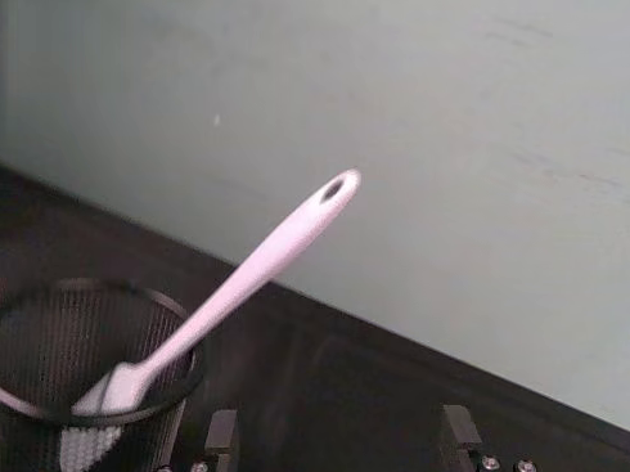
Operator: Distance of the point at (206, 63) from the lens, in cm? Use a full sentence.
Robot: From the lens, the point at (206, 63) is about 73.8 cm away.
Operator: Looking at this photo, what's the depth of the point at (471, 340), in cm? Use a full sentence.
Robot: In camera coordinates, the point at (471, 340) has a depth of 78.5 cm.
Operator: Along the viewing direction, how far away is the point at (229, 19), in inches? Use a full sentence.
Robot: The range from the camera to the point at (229, 19) is 27.9 in.
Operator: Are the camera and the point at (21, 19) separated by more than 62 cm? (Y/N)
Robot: Y
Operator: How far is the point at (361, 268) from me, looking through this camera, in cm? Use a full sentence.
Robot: The distance between the lens and the point at (361, 268) is 78.8 cm.
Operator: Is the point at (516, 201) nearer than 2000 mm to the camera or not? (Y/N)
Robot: Y
